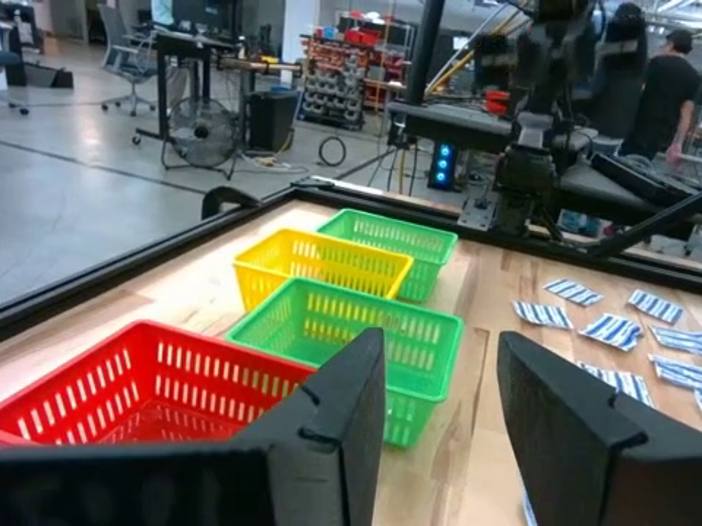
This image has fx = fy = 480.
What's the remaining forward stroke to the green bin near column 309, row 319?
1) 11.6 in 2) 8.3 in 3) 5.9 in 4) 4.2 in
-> 1)
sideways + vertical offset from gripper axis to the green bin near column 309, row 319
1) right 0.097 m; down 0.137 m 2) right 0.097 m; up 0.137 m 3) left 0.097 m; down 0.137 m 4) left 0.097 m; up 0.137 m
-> 3)
